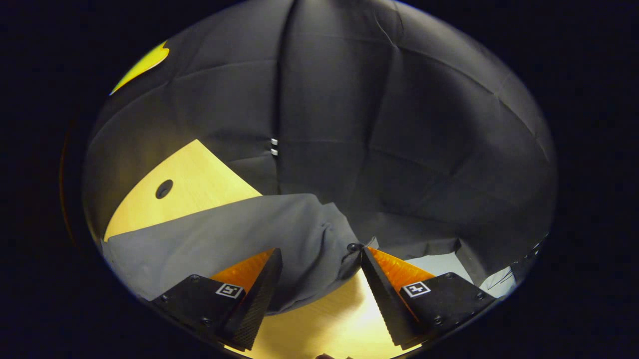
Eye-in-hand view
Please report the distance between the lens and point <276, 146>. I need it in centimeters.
~55.3 cm
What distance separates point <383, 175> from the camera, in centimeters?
~52.6 cm
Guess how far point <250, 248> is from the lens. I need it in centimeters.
~14.8 cm
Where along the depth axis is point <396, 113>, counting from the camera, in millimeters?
~385 mm
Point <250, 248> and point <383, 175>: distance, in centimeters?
~49.1 cm
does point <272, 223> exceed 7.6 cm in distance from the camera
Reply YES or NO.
YES
